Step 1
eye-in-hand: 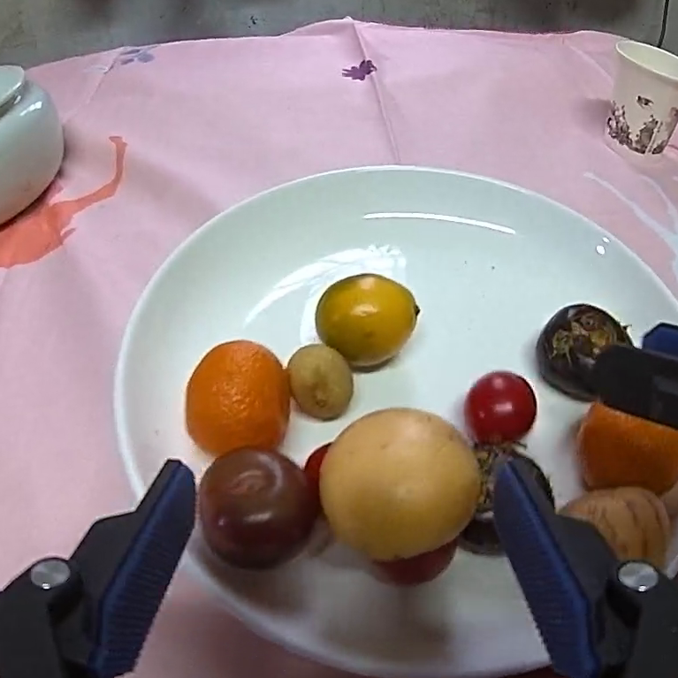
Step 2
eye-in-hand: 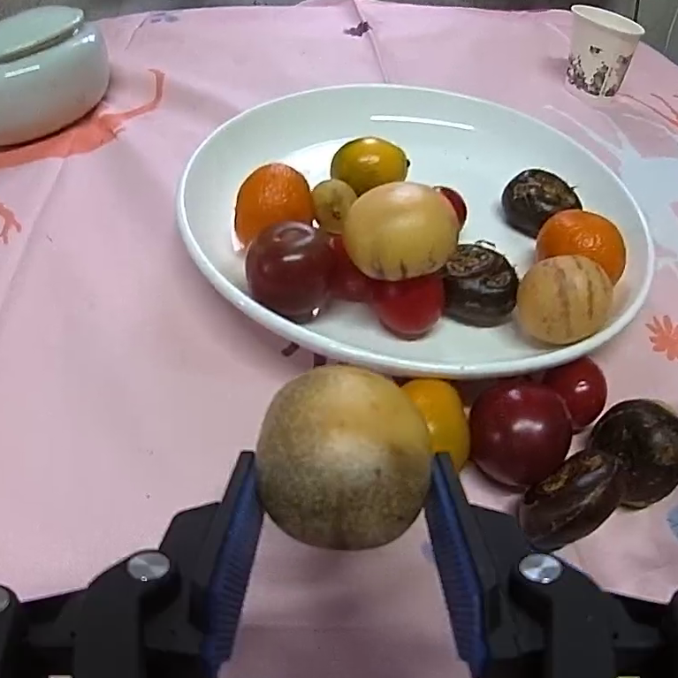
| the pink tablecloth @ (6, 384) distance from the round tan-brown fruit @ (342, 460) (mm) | 188 |
